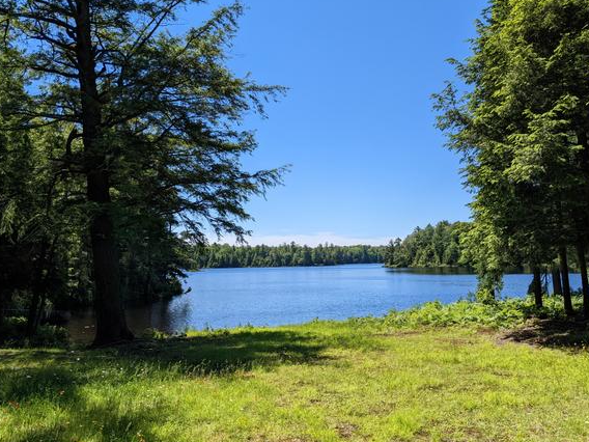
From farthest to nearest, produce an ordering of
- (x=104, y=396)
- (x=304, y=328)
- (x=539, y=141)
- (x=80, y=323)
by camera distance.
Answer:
1. (x=80, y=323)
2. (x=304, y=328)
3. (x=539, y=141)
4. (x=104, y=396)

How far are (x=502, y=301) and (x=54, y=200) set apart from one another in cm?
1805

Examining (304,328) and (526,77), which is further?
(304,328)

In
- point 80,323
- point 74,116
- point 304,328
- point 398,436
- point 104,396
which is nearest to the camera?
point 398,436

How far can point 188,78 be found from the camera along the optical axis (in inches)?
461

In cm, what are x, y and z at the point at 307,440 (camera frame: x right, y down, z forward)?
(14, 234, 481)

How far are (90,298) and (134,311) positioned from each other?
4.25m

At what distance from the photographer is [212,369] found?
26.4ft

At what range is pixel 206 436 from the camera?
4834mm

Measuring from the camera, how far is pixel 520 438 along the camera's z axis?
4.81 m

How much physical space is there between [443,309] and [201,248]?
354 inches

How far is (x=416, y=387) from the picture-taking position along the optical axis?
6.78 metres

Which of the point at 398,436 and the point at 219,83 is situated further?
the point at 219,83

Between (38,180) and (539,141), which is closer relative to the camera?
(539,141)

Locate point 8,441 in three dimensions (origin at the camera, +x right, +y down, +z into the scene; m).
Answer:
(-2.72, 2.10, 4.31)

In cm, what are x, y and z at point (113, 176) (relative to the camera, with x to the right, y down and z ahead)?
(-462, -112, 1150)

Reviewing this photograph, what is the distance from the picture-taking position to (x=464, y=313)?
14.8m

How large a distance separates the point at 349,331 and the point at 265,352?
4.48 m

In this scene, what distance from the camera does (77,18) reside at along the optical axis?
11883mm

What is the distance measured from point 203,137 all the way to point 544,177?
27.3ft

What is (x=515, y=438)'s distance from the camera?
4807mm

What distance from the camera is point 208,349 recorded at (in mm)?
10700

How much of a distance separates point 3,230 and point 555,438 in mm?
13153
